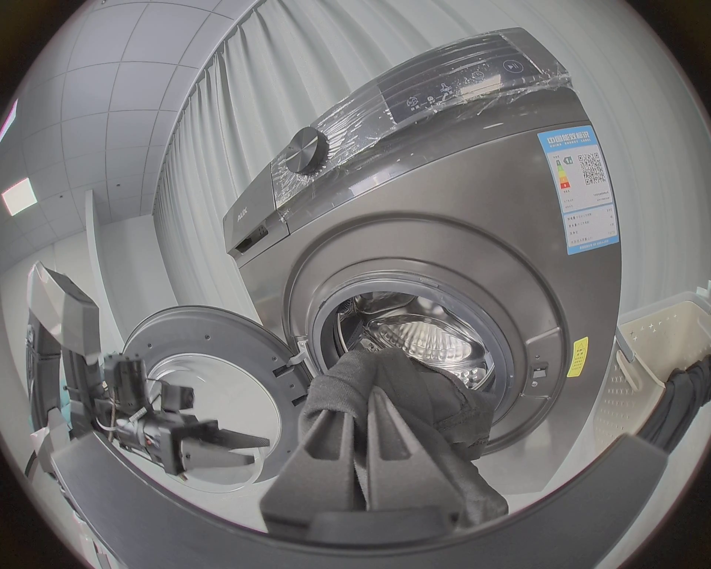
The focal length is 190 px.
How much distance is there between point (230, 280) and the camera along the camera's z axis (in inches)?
55.64

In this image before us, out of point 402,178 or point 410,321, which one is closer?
point 402,178

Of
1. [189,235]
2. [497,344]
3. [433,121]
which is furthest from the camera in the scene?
[189,235]

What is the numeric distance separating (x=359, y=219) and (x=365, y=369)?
16.2 centimetres

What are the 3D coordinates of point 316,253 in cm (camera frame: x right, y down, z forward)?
(-5.6, -4.5, 26.8)

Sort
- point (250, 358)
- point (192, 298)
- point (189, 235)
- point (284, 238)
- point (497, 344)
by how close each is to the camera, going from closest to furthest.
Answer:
point (497, 344) → point (284, 238) → point (250, 358) → point (189, 235) → point (192, 298)

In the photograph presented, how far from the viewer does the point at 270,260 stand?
0.309 m

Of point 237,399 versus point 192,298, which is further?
point 192,298

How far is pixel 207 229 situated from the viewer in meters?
1.393

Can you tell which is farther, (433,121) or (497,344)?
(497,344)

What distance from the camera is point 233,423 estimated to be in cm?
30.6

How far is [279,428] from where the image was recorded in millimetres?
334

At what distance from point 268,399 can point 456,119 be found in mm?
497

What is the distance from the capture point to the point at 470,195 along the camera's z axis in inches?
5.72

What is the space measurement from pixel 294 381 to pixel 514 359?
1.179 feet

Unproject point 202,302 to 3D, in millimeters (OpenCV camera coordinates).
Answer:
(-1876, 210, 1965)

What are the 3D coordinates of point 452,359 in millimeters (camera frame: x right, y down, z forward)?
(297, 227, 530)

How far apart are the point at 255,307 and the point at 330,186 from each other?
1.036 feet

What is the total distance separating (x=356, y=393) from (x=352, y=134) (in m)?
0.225

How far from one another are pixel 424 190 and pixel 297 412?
0.438 metres

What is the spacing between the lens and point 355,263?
0.806ft

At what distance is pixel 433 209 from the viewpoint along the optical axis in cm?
16.7

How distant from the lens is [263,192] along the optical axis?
0.263 meters
